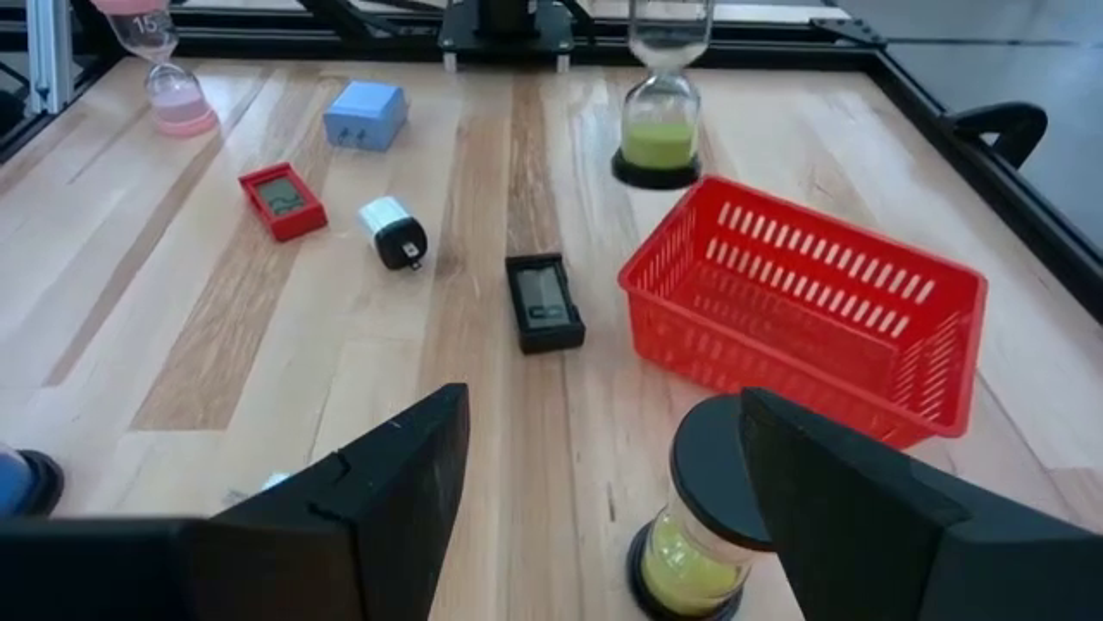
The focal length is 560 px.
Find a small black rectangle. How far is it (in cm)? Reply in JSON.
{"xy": [545, 311], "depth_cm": 31.0}
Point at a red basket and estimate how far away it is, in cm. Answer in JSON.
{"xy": [786, 302], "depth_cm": 33.6}
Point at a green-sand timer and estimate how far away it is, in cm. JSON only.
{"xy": [691, 592], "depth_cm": 19.3}
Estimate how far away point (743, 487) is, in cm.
15.1
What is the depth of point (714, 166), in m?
0.44
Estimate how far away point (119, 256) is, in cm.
34.3
